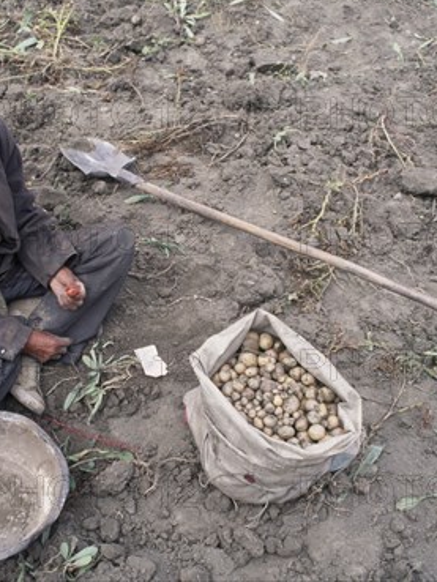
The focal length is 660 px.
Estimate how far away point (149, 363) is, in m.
2.963
